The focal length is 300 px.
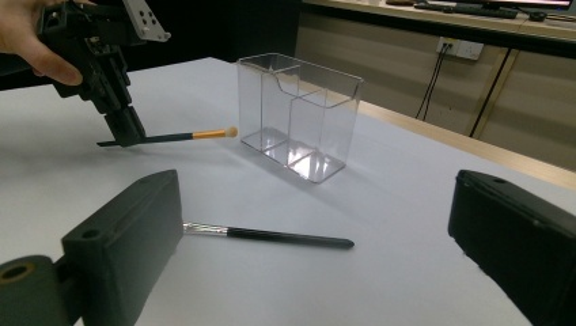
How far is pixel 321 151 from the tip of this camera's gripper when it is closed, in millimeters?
175

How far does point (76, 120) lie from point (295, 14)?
1214 millimetres

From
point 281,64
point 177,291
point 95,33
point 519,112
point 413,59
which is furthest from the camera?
point 413,59

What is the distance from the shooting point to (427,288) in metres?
0.210

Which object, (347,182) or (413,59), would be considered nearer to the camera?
(347,182)

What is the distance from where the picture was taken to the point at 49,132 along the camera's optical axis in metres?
0.363

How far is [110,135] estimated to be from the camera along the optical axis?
0.366 meters

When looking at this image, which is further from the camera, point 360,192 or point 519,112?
point 519,112

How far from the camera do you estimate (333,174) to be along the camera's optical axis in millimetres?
321

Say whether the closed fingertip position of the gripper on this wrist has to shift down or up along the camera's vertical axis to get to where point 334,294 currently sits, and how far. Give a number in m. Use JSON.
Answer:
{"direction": "down", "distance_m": 0.084}

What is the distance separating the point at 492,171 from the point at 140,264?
39.0cm

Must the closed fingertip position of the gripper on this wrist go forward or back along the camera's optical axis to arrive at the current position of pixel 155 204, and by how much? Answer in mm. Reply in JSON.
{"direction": "back", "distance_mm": 39}

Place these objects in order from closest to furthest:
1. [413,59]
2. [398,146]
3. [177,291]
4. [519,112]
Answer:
[177,291] → [398,146] → [519,112] → [413,59]

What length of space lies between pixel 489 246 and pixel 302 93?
0.293 metres

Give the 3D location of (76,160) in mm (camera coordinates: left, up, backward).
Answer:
(228, 1, -317)

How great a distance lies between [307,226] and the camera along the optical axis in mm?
256

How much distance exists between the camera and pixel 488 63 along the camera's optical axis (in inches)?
48.46

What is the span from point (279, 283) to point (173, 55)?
999 mm

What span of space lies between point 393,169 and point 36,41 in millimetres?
361

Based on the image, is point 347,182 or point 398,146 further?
point 398,146

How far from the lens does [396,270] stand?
222mm

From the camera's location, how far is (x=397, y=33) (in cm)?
140.7

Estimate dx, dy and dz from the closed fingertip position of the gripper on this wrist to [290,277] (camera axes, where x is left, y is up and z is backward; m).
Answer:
(0.007, -0.076, -0.099)

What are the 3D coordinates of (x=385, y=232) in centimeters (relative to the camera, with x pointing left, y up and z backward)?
(-8.4, -6.1, -25.4)

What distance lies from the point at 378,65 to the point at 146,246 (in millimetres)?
1629

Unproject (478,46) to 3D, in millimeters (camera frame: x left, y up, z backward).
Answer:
(-792, 478, -1212)

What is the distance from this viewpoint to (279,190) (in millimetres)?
294
